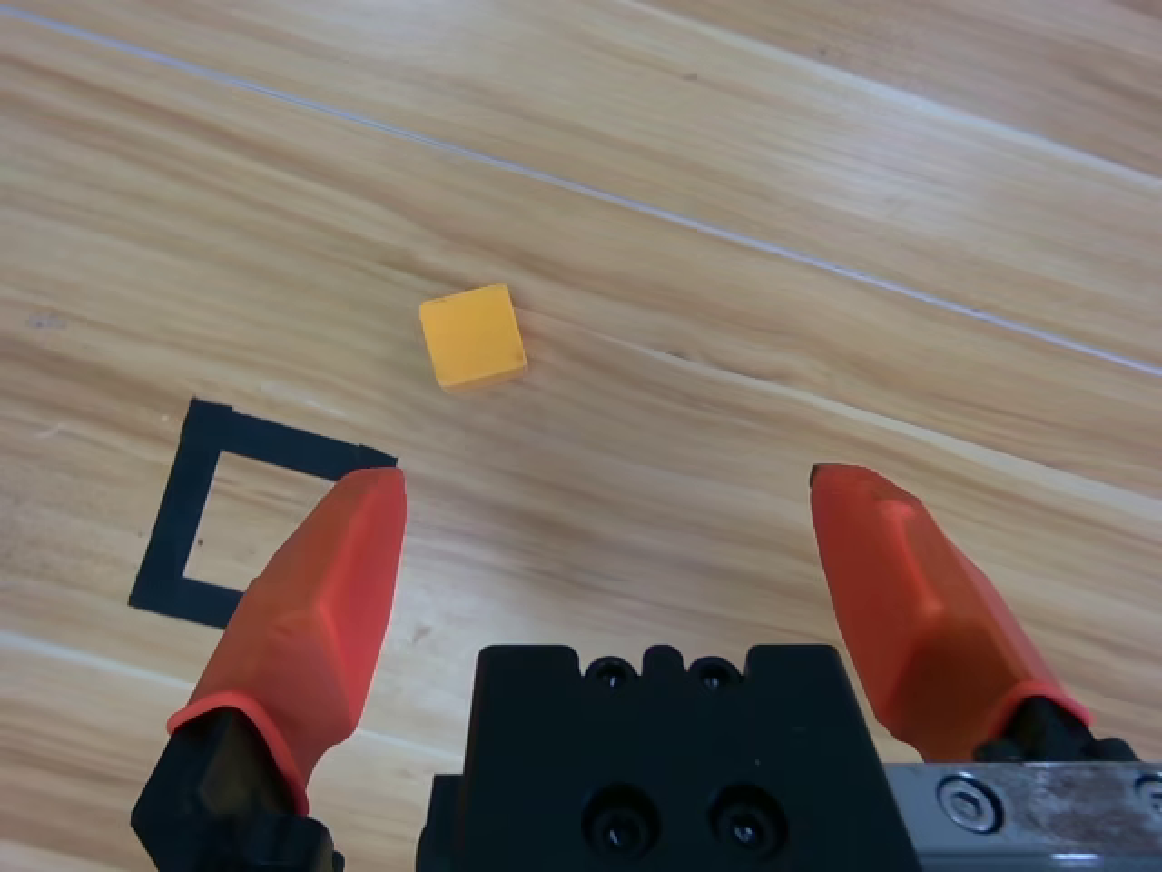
Q: the yellow cube how wide
Use m. Leave out the unit.
A: 0.039
Q: What's the distance to the yellow cube from the camera position in m? Leave out the unit.
A: 0.311
